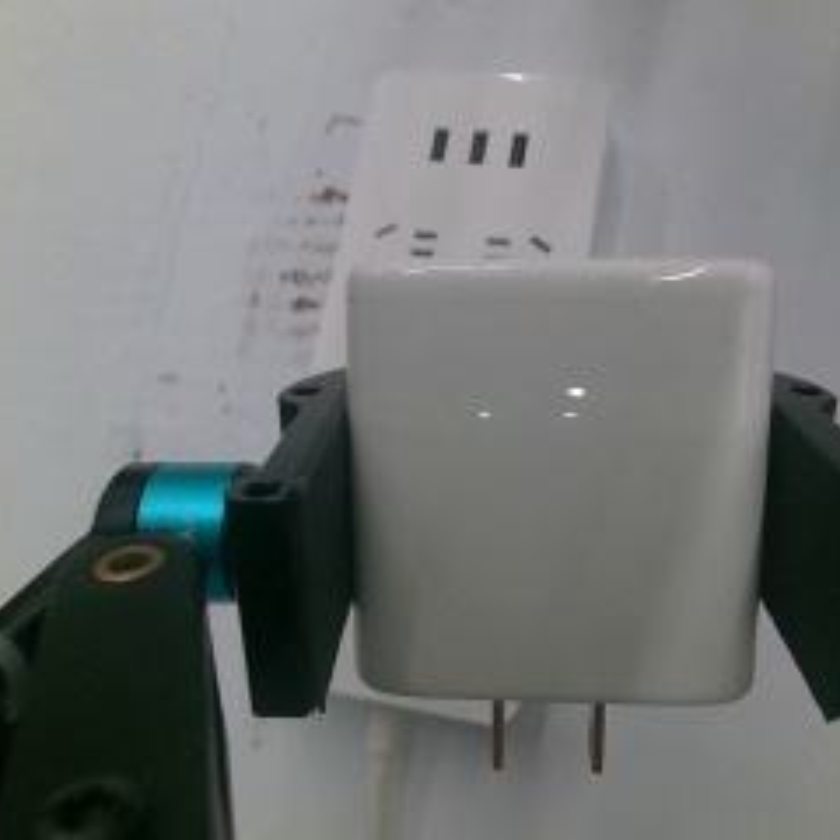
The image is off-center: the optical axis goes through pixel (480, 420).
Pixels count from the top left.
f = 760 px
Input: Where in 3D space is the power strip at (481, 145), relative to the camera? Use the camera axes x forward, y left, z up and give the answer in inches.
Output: (10.3, 0.0, 3.7)
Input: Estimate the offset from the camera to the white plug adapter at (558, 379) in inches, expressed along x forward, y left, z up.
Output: (3.4, -0.3, 0.2)
